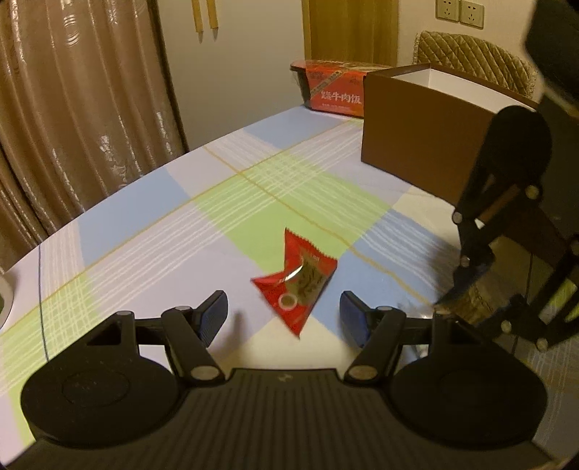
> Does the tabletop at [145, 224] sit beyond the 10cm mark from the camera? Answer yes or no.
yes
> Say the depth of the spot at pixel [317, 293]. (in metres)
0.186
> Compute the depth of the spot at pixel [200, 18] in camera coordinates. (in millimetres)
621
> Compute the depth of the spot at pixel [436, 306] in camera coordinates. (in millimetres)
178
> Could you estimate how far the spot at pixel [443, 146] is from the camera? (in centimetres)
23.6
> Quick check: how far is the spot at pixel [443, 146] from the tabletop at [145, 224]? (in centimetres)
32.9
